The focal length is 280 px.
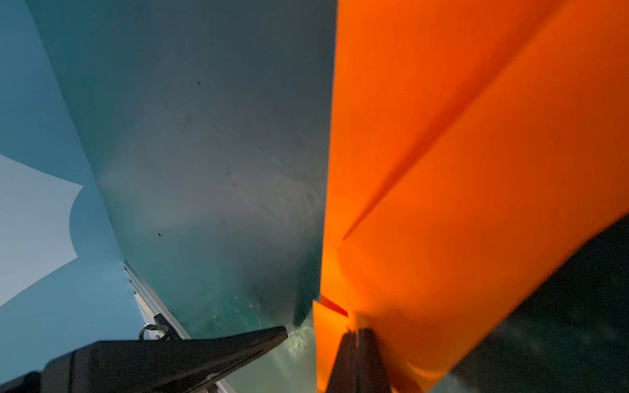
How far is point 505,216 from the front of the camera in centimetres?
5.5

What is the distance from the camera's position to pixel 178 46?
149 mm

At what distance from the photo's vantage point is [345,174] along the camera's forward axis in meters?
0.088

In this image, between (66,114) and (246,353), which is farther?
(66,114)

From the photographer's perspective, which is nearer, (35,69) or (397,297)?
(397,297)

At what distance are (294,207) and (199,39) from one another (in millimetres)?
84

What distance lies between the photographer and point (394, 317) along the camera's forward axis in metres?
0.086

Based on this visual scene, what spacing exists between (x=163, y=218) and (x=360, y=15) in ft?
0.895

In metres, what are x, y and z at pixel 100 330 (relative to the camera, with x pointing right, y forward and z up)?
(-0.429, 0.639, -0.256)

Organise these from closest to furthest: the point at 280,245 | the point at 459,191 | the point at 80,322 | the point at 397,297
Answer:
the point at 459,191 < the point at 397,297 < the point at 280,245 < the point at 80,322

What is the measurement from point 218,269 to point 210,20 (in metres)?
0.152

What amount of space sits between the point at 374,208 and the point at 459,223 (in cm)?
2.5

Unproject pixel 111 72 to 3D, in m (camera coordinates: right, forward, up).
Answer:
(-0.168, 0.255, 0.097)

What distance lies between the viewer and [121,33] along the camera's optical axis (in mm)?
206

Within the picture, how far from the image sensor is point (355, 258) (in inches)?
3.66

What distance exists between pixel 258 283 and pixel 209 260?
6.8 cm

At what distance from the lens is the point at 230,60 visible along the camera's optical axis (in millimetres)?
119

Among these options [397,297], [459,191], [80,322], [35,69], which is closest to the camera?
[459,191]

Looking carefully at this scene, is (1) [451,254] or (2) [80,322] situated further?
(2) [80,322]

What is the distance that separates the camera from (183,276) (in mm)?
298

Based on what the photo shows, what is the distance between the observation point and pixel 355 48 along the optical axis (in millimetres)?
68

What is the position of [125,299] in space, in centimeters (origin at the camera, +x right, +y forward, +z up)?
(-39.1, 64.9, -20.1)

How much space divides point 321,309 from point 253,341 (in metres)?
0.049
